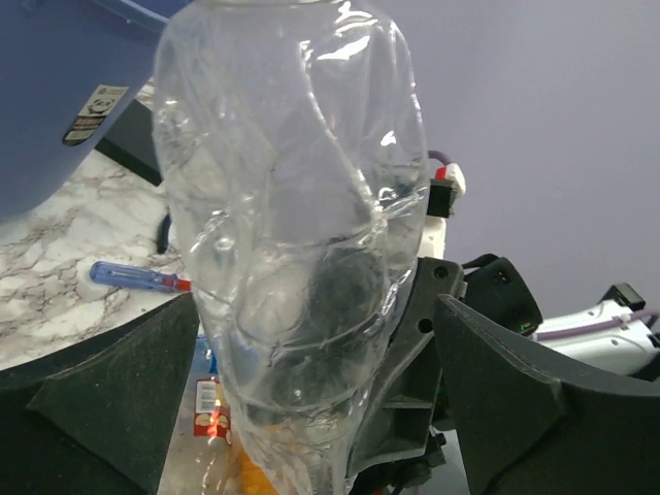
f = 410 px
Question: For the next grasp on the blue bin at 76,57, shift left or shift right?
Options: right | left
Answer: left

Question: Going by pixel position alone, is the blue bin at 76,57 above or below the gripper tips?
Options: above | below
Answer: above

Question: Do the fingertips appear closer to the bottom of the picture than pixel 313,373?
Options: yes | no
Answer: no

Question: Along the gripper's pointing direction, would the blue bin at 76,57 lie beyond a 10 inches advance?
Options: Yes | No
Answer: No

